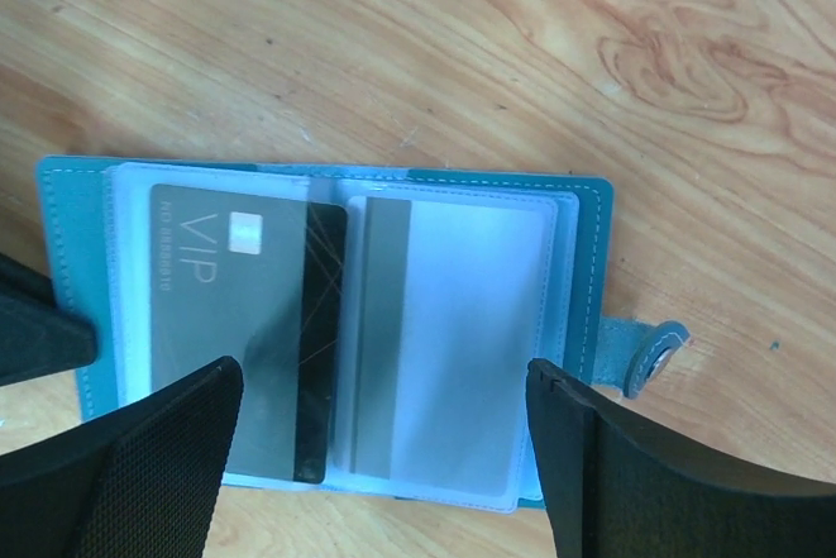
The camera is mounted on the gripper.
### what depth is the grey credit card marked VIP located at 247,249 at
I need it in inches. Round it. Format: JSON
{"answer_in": 6}

